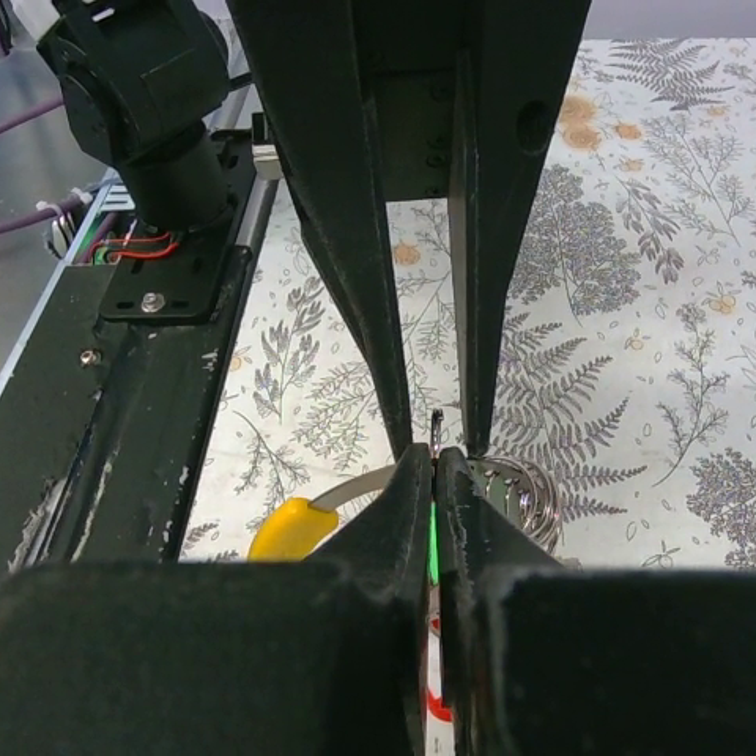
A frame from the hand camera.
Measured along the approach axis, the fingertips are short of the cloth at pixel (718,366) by 15.4 cm.
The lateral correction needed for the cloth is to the right.
